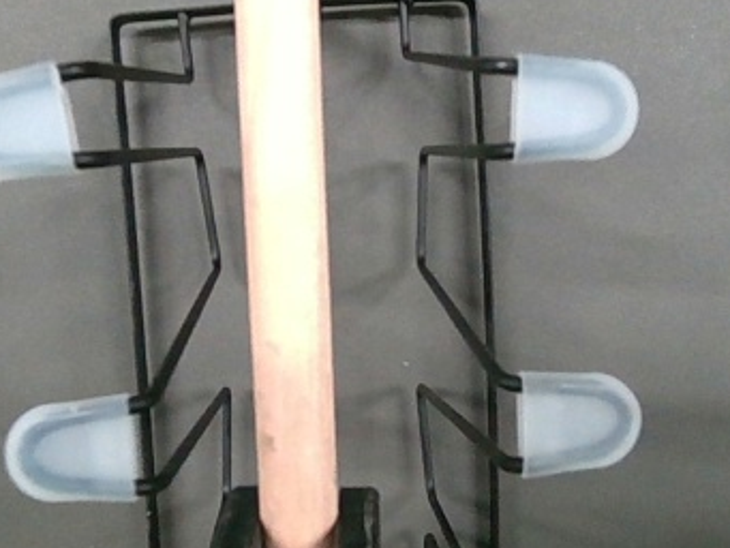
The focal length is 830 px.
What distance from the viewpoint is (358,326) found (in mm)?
320

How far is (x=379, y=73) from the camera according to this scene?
0.31m

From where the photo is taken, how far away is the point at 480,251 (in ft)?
1.04

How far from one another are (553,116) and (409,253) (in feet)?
0.54

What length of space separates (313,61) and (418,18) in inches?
7.44

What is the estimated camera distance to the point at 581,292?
32.2 centimetres

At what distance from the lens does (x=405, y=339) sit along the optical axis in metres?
0.32

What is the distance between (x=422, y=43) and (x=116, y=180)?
127mm

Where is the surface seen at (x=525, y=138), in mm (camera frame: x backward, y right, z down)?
(-158, 31, -26)

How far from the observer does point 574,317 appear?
32.3 centimetres

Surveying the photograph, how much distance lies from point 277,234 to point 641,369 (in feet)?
0.76

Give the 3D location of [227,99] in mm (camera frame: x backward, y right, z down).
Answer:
(-312, -52, -66)

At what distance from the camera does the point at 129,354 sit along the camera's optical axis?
1.045 ft

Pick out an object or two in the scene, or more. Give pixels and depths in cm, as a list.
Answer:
- rod (281, 272): 13.5 cm

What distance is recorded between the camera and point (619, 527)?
33.0 centimetres

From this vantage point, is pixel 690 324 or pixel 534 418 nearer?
pixel 534 418
